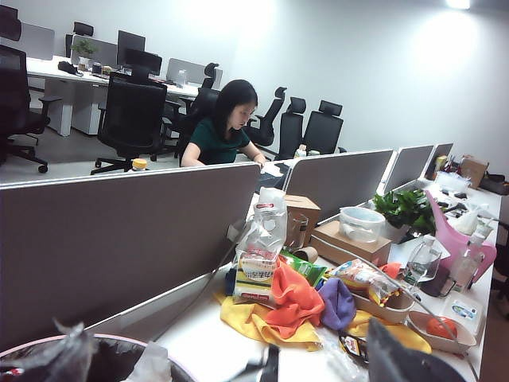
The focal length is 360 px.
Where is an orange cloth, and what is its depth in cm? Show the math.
Position in the image: (301, 304)
Opposite edges: (290, 336), (302, 275)
Span in the image = √((302 - 290)² + (336 - 275)²) = 62 px
Physical span ≈ 14.9 cm
Depth = focal length × physical span / span in the image = 360 × 14.9 / 62 = 86.5 cm
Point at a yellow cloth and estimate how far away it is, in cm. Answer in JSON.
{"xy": [244, 317], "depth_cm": 86.9}
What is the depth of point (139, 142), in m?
3.23
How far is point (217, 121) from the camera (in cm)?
201.7
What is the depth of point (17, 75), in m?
2.76
